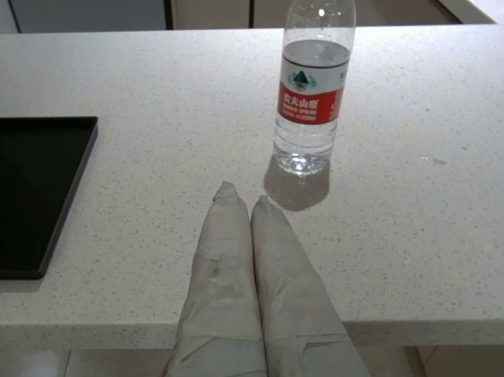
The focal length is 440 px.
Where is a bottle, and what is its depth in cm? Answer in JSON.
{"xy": [314, 88], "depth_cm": 39.0}
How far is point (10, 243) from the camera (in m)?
0.389
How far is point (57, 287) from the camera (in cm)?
36.0
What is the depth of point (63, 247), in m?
0.391
